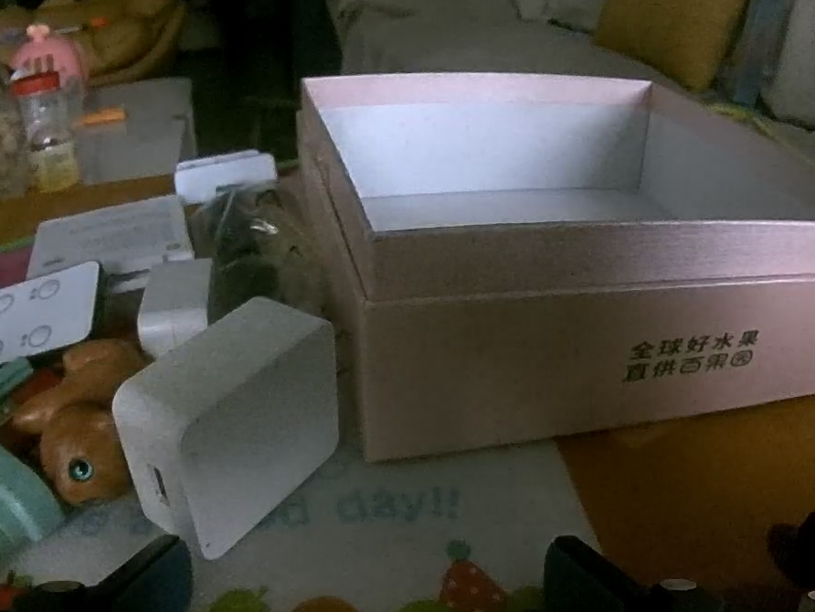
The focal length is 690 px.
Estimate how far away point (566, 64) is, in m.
1.175
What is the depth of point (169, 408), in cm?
14.0
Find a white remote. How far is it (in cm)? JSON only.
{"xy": [10, 332], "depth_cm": 21.2}
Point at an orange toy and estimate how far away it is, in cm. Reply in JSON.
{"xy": [79, 424], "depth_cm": 16.5}
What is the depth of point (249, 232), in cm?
26.6
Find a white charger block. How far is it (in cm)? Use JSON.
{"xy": [234, 433], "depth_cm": 15.1}
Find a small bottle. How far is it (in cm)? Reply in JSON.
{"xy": [47, 135], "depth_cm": 70.5}
